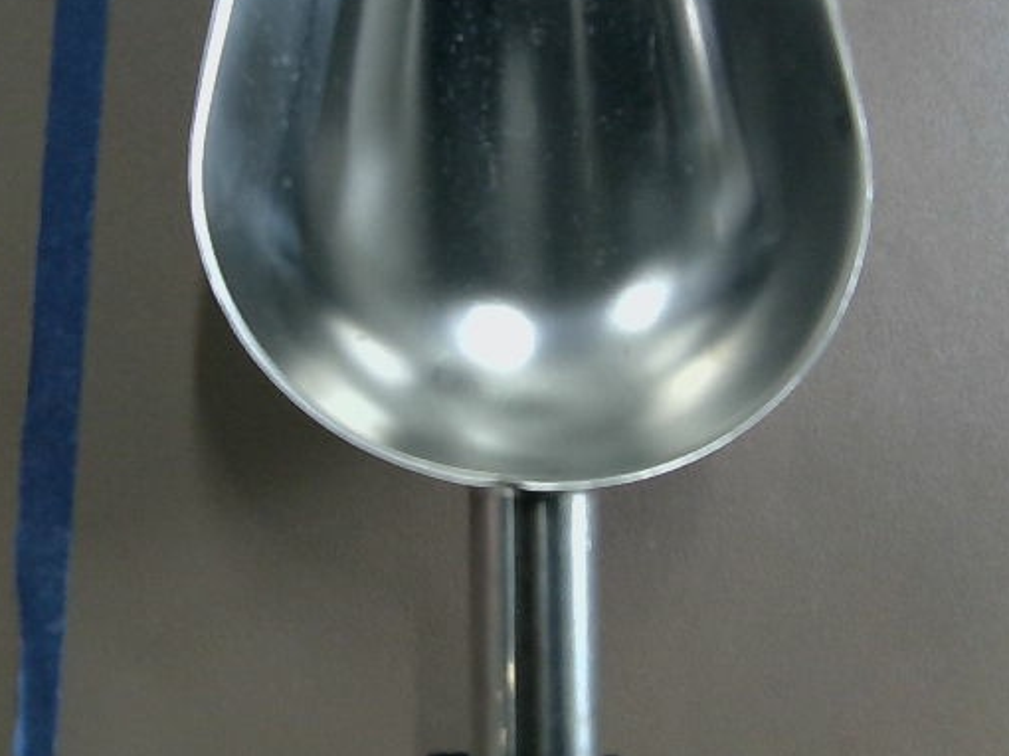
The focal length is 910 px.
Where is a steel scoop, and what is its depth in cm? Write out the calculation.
Position in the image: (533, 159)
Endpoints: (228, 318), (837, 318)
Size in the image = 837 − 228 = 609 px
True size ≈ 10.2 cm
Depth = focal length × true size ÷ size in the image = 910 × 10.2 ÷ 609 = 15.2 cm
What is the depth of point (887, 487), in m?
0.178
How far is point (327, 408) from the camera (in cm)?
14.3
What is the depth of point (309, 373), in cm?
14.6
